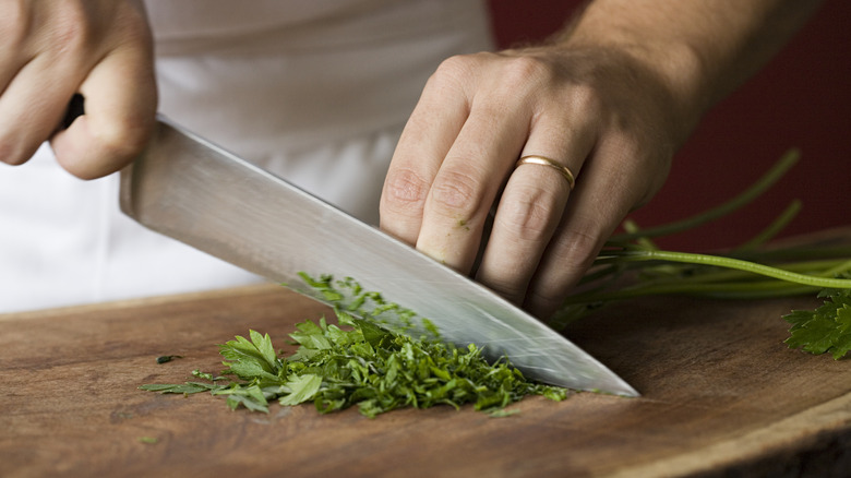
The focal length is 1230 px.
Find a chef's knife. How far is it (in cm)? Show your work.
Location: (338, 248)
Endpoints: (133, 165), (635, 392)
Size in pixels = √((635 - 133)² + (392 - 165)²) = 551 px
Physical size ≈ 21.0 cm
Distance = focal length · physical size / size in pixels = 1230 · 21.0 / 551 = 46.9 cm
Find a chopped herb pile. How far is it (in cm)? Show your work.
Location: (360, 371)
Endpoints: (141, 387), (566, 391)
Size in pixels = √((566 - 141)² + (391 - 387)²) = 425 px
Physical size ≈ 15.1 cm
Distance = focal length · physical size / size in pixels = 1230 · 15.1 / 425 = 43.7 cm
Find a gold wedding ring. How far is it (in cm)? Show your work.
Location: (550, 164)
Endpoints: (522, 157), (575, 179)
Size in pixels = √((575 - 522)² + (179 - 157)²) = 57 px
Physical size ≈ 2.1 cm
Distance = focal length · physical size / size in pixels = 1230 · 2.1 / 57 = 45.3 cm
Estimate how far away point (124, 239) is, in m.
0.644
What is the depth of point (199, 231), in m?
0.487
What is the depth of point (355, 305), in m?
0.480
